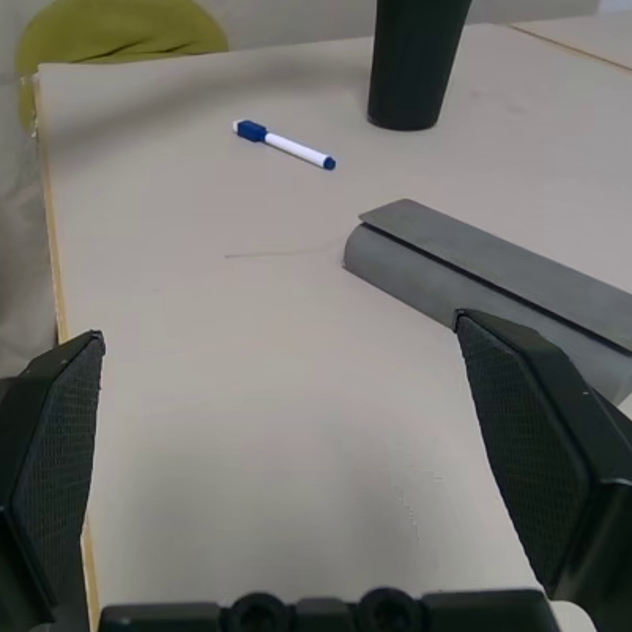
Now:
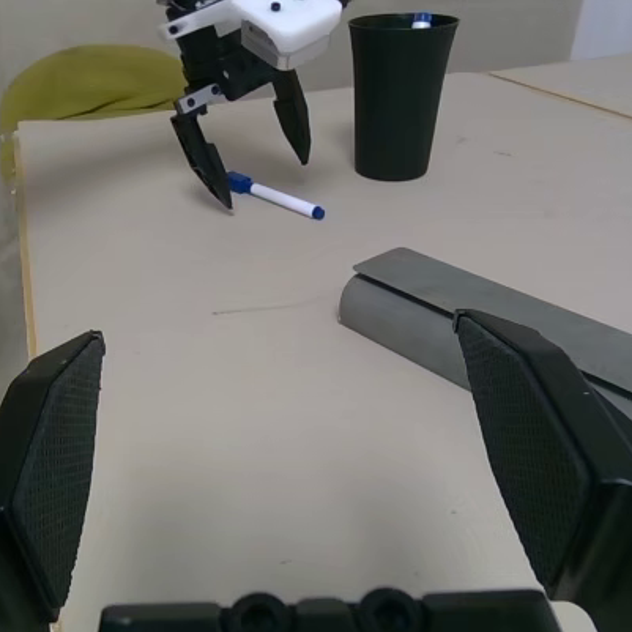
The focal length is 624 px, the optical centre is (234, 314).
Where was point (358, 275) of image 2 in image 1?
[363, 224]
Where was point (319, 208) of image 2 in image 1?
[330, 159]
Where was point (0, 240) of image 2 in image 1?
[17, 182]
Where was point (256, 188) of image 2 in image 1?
[270, 137]
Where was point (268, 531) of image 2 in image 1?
[270, 449]
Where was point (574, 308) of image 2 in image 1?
[566, 261]
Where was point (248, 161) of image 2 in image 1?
[263, 110]
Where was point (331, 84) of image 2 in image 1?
[351, 33]
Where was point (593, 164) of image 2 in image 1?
[602, 122]
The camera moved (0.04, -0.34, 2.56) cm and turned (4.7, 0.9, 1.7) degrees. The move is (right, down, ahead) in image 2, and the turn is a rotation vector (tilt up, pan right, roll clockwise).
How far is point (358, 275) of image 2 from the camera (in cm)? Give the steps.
In image 1: (363, 224)
Lens distortion: small
Corrected for the turn = (363, 224) rotated by (-4.7, -0.9, -1.7) degrees = (350, 272)
Shift in x = 350 − 358 = -8 px, too small to triangulate
Depth ≈ 33.6 cm
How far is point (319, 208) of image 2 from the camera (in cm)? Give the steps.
In image 1: (330, 159)
Lens distortion: small
Corrected for the turn = (330, 159) rotated by (-4.7, -0.9, -1.7) degrees = (315, 210)
Shift in x = 315 − 319 = -4 px, too small to triangulate
Depth ≈ 45.9 cm
